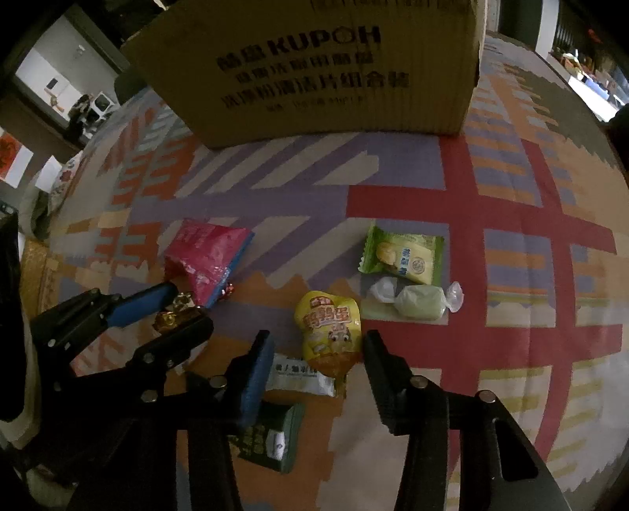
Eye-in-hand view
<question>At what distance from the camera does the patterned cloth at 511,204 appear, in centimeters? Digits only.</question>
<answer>12.7</answer>
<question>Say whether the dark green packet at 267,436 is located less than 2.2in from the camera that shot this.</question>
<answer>No.</answer>
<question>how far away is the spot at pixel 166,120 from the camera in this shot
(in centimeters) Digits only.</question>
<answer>27.7</answer>
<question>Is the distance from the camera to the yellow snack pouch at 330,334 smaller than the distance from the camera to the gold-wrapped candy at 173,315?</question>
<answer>Yes.</answer>
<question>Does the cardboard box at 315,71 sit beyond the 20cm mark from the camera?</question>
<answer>No.</answer>
